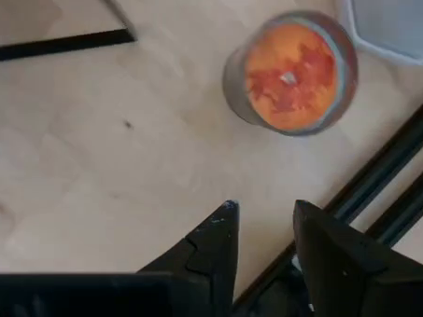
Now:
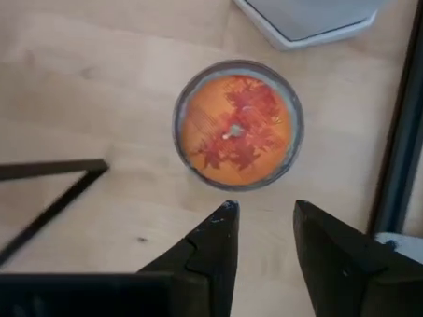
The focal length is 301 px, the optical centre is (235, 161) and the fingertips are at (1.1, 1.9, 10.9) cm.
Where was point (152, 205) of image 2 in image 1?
[155, 99]
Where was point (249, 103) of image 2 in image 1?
[312, 63]
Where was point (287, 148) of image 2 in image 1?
[318, 118]
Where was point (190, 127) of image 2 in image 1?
[256, 51]
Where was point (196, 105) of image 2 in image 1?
[271, 37]
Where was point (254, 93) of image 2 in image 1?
[320, 58]
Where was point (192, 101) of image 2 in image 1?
[272, 31]
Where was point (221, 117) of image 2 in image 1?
[284, 60]
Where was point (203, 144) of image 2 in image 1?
[257, 72]
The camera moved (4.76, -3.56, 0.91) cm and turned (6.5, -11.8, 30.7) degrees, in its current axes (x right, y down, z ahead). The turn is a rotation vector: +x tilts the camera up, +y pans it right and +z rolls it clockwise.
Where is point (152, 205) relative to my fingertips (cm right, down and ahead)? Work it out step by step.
Match in image 1: (155, 99)
Lens distortion: small
With the camera's turn undone = (155, 99) rotated by (-6.5, 11.8, -30.7) degrees = (206, 165)
Shift in x = 206 − 152 = 54 px
Pixels from centre = 206 − 235 = -29 px
Depth = (focal length × move right − pixels from centre × move ahead) / shift = (301 × 4.76 − (-29) × 0.91) / 54 = (1432.76 − (-26.39)) / 54 = 1459.15 / 54 = 27.0 cm
Right of the camera = (x − centre x) × depth / focal length = (152 − 235) × 27.0 / 301 = -7.4 cm
Down from the camera = (y − centre y) × depth / focal length = (205 − 161) × 27.0 / 301 = 3.9 cm
From the fingertips = (right, down, depth) − fingertips = (-7.4, 3.9, 27.0) − (1.1, 1.9, 10.9) = (-8.5, 2.0, 16.1) cm
Between the fingers? no
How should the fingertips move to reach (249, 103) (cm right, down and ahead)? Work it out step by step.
Match in image 1: (312, 63)
Lens distortion: small
With the camera's turn undone = (312, 63) rotated by (-6.5, 11.8, -30.7) degrees = (320, 52)
Shift in x = 320 − 249 = 71 px
Pixels from centre = 320 − 235 = 85 px
Depth = (focal length × move right − pixels from centre × move ahead) / shift = (301 × 4.76 − 85 × 0.91) / 71 = (1432.76 − 77.35) / 71 = 1355.41 / 71 = 19.1 cm
Right of the camera = (x − centre x) × depth / focal length = (249 − 235) × 19.1 / 301 = 0.9 cm
Down from the camera = (y − centre y) × depth / focal length = (103 − 161) × 19.1 / 301 = -3.7 cm
From the fingertips = (right, down, depth) − fingertips = (0.9, -3.7, 19.1) − (1.1, 1.9, 10.9) = (-0.2, -5.6, 8.2) cm
Between the fingers? no
